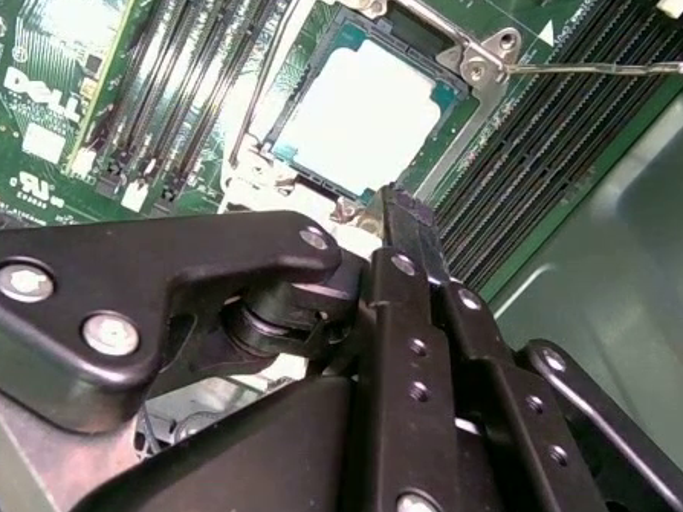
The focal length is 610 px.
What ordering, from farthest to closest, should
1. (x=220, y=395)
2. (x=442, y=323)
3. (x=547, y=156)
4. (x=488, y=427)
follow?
1. (x=220, y=395)
2. (x=547, y=156)
3. (x=442, y=323)
4. (x=488, y=427)

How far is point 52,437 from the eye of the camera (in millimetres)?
68

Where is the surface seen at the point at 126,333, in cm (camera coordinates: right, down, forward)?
(-2.6, 0.9, 7.2)

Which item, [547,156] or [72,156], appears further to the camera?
[547,156]

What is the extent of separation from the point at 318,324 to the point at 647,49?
157 millimetres

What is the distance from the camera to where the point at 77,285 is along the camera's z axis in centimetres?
7.5

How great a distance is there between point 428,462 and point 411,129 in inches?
6.10

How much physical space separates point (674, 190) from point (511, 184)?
5.5 cm

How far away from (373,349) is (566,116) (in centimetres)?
15.6

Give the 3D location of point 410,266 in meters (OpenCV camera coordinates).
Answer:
(0.014, 0.002, 0.125)

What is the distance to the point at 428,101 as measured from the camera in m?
0.205

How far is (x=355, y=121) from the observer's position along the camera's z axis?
0.208m

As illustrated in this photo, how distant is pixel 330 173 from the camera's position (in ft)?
0.721

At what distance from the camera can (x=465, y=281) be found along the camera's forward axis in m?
0.251

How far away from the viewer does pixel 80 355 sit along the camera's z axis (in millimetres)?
66

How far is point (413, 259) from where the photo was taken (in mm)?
132

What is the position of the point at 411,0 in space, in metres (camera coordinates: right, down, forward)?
(0.022, -0.081, 0.192)

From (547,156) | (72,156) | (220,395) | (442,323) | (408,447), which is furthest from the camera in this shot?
(220,395)

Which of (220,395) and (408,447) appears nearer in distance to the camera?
(408,447)

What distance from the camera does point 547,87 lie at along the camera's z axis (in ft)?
0.681

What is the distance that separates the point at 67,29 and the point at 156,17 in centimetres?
3.2

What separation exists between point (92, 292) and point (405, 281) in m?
0.061
